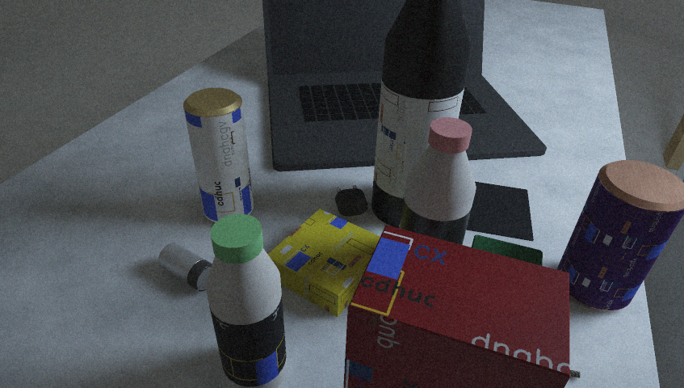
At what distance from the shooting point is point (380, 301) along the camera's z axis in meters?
0.22

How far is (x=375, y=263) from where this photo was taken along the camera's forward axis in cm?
24.1

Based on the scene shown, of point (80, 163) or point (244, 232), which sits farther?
point (80, 163)

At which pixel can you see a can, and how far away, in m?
(220, 152), 0.444 m

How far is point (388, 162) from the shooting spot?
468 millimetres

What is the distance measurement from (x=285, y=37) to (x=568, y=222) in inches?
19.13

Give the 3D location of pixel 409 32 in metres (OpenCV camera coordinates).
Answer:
(0.056, -0.132, 0.393)

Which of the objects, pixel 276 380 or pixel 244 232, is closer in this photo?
pixel 244 232

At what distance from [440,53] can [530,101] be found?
42.3 centimetres

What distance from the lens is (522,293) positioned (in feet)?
0.75

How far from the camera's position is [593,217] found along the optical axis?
389 millimetres

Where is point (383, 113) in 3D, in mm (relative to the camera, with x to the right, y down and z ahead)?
(39, -75, 447)

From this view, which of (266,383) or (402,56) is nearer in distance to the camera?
(266,383)

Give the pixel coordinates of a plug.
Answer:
(350, 201)

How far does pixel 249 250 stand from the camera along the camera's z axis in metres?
0.28

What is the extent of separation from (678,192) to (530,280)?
212 mm

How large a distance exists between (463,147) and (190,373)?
26.6 centimetres

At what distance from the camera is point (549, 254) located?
481 mm

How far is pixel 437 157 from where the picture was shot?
1.153ft

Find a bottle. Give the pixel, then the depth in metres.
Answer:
(246, 305), 0.291 metres
